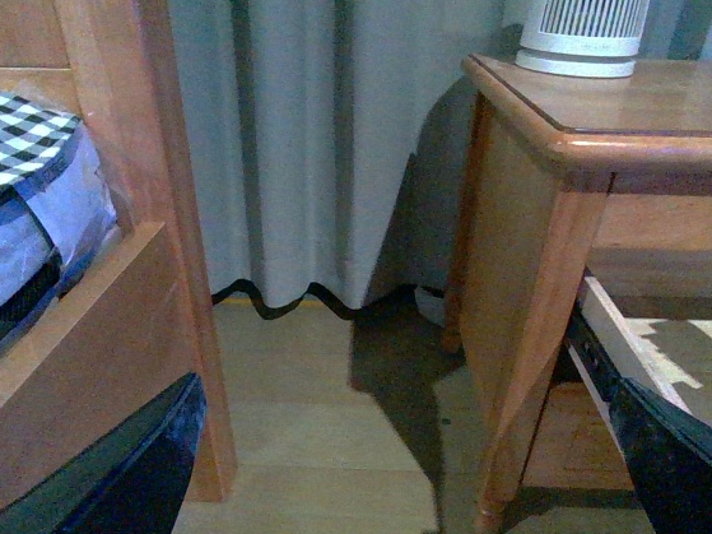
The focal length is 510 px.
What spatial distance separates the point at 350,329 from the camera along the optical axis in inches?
38.41

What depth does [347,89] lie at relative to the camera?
77.7 cm

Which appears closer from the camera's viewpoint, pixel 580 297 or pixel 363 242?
pixel 580 297

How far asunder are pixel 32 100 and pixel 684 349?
0.55m

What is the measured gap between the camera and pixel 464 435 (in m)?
0.73

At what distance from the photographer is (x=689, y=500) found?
0.08 meters

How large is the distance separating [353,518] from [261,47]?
64.9 centimetres

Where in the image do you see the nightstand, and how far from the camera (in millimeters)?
[526, 231], 441 millimeters

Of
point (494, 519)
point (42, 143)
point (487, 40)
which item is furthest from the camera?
point (487, 40)

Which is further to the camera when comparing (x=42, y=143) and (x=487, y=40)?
(x=487, y=40)

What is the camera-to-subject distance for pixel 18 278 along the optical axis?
12.00 inches

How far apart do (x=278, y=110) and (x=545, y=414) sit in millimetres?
571

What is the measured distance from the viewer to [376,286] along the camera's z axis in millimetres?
944

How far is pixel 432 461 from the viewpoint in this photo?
0.69 m

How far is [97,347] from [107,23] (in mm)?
226

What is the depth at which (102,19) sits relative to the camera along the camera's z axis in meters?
0.36

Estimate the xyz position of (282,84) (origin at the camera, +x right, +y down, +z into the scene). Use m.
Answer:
(-0.109, -0.270, 0.765)

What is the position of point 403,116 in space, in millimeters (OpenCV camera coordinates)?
(73, -231, 791)
